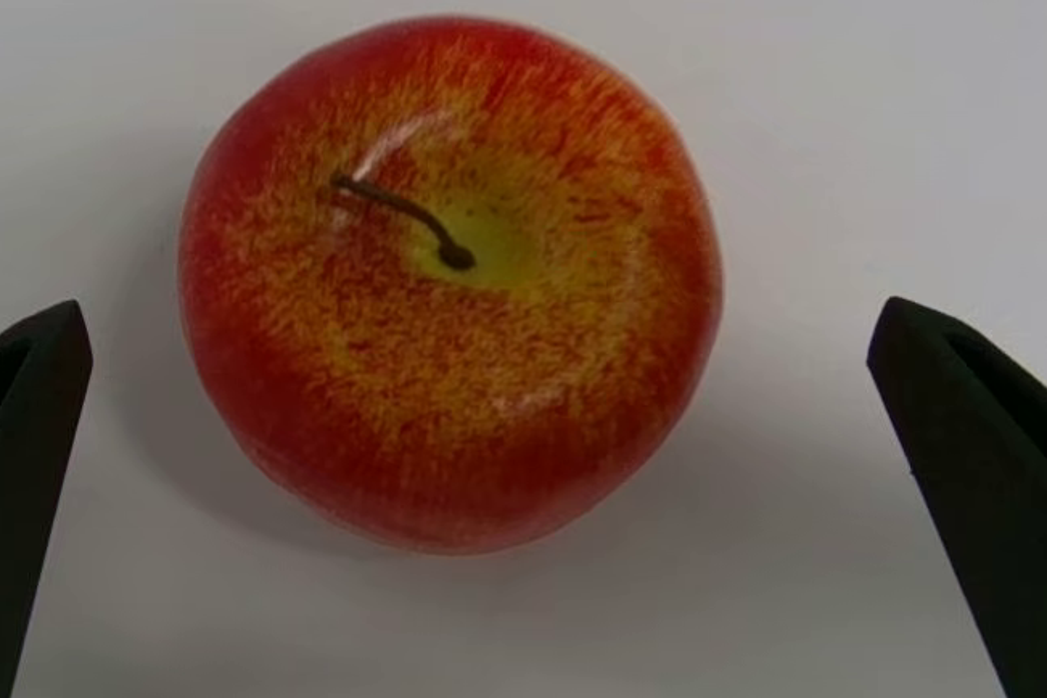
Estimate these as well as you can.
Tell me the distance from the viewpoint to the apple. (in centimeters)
13.8 centimeters
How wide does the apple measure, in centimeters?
7.5 centimeters
